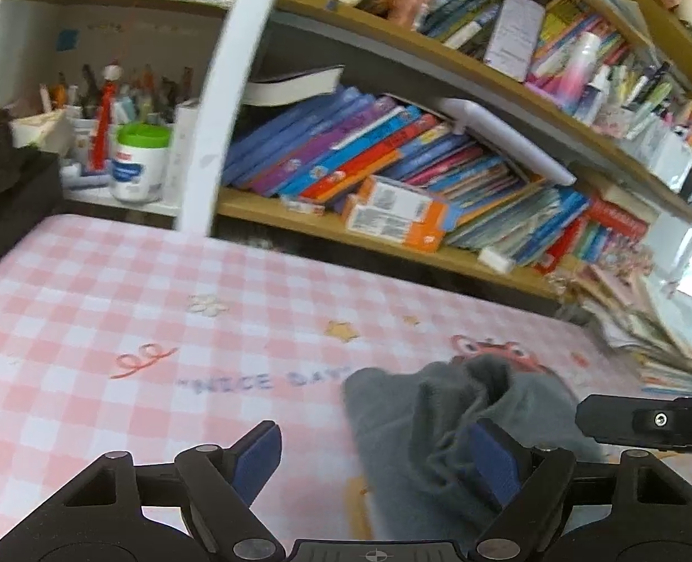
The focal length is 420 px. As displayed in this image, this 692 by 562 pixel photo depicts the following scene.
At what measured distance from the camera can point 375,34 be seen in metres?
0.500

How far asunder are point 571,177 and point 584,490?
0.582 m

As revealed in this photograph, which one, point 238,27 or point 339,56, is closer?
point 238,27

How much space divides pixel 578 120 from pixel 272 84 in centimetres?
45.7

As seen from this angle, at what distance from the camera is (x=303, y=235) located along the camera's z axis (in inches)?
24.76

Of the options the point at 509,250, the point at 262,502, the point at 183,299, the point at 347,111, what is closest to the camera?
the point at 262,502

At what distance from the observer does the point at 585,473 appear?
7.6 centimetres

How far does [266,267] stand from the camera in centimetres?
49.7

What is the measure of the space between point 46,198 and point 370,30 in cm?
46.3

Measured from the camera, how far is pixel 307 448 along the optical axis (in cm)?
28.2

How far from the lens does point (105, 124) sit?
0.447 metres

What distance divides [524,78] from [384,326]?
0.423m

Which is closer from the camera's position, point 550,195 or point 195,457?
point 195,457

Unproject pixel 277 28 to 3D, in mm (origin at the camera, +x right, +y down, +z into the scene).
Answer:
(-127, -450, 635)

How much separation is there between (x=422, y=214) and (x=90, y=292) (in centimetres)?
44.3

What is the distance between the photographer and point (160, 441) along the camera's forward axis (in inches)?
9.58

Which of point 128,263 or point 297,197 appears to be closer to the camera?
point 128,263

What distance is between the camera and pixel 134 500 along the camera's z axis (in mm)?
67

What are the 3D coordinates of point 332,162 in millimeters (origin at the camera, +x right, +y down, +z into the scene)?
(-20, -172, 589)

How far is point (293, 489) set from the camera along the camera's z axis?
247 millimetres

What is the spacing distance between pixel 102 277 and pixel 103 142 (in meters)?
0.206

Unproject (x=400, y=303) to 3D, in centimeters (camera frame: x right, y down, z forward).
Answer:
(7.0, 2.9, 53.1)

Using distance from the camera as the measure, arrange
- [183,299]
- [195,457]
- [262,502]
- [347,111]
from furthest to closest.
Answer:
[347,111] → [183,299] → [262,502] → [195,457]
